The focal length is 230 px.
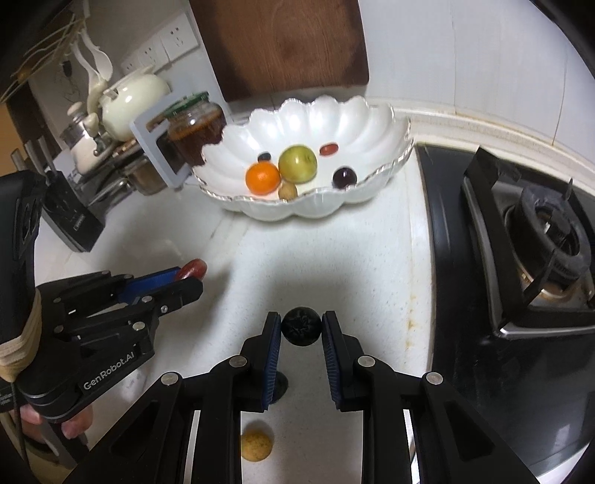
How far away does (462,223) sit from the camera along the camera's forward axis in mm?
202

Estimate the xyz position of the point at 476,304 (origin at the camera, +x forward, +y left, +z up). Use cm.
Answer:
(15.2, -15.2, -4.2)

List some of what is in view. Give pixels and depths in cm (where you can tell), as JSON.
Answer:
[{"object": "red date", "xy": [328, 149], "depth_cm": 30.5}, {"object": "small yellow fruit", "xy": [256, 445], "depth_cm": 11.6}, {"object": "dark blueberry", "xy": [300, 327], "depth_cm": 11.6}, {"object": "black gas stove", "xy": [521, 238]}]

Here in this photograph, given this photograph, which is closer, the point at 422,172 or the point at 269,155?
the point at 422,172

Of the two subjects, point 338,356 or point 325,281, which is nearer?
point 338,356

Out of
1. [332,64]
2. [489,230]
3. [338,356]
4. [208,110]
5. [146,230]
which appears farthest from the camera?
[146,230]

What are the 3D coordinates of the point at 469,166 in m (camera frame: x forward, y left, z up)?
(0.205, -0.204, 0.107)

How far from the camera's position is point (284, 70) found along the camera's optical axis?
283 mm

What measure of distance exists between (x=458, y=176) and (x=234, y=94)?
1.308ft

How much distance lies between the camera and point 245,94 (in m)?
0.334

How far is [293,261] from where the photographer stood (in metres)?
0.229

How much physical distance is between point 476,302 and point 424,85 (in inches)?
13.46

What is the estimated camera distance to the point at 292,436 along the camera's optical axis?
133 mm

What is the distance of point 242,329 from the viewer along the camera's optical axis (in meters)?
0.196

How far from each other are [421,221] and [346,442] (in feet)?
0.721

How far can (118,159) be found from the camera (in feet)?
1.003

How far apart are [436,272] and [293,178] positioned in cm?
18.9

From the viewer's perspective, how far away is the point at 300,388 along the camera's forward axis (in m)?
0.156
